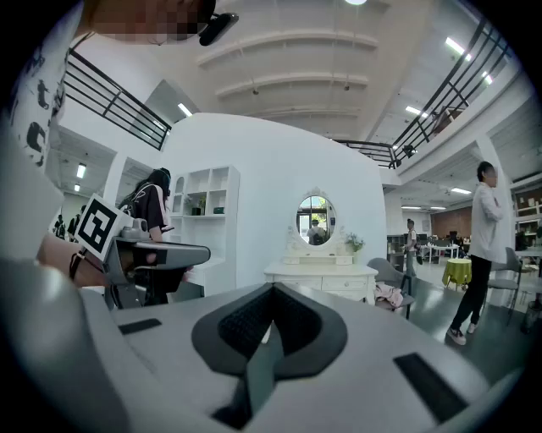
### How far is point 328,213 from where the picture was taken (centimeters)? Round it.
141

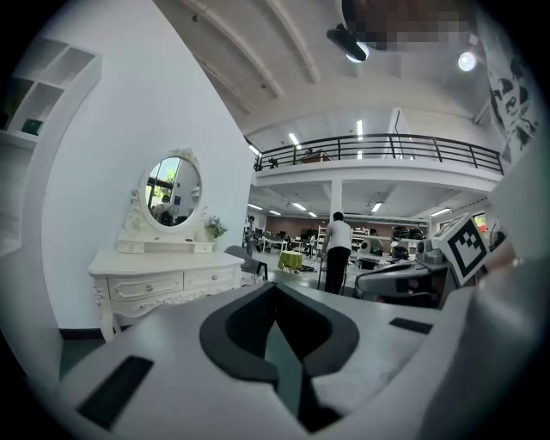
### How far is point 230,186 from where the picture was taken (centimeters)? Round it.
150

